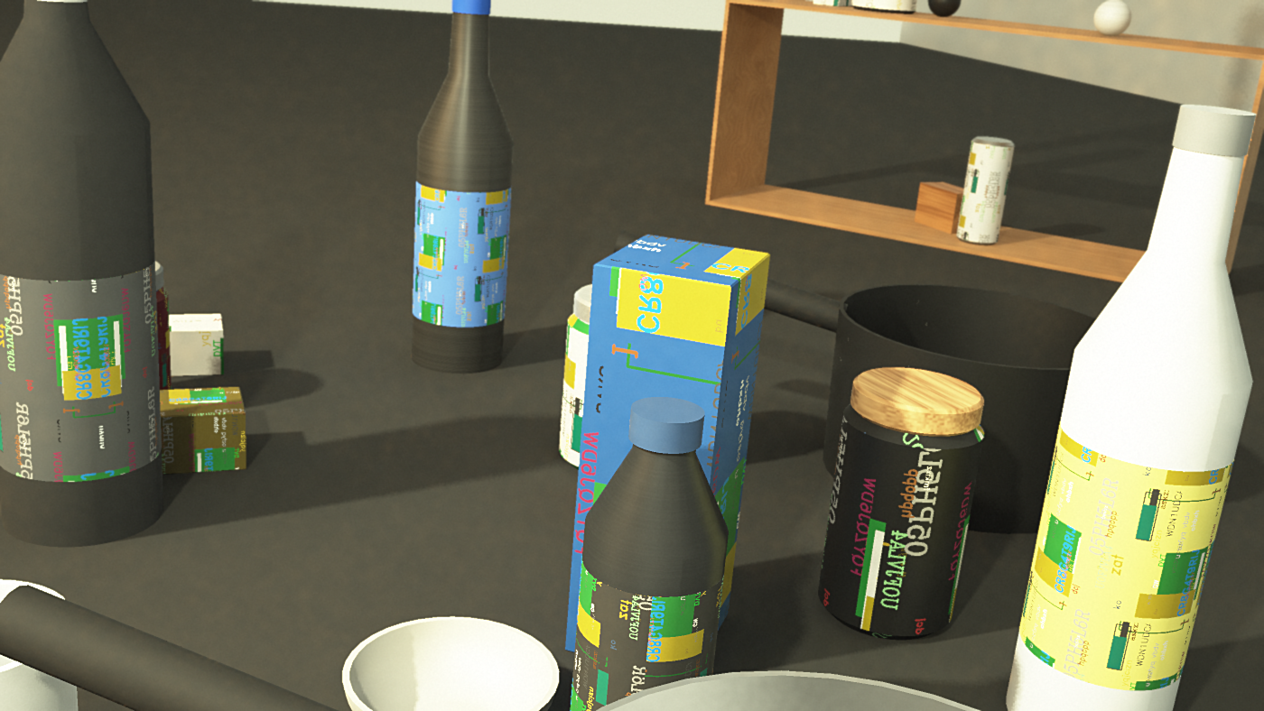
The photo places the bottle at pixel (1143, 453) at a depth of 56.1 cm.
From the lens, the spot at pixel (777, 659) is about 67.2 cm away.
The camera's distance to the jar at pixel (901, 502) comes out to 67.0 cm.
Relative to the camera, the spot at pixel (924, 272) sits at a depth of 152.9 cm.
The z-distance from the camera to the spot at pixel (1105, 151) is 270.7 cm.
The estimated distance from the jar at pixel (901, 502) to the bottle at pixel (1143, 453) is 14.0 cm.
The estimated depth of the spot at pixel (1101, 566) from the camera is 58.2 cm.
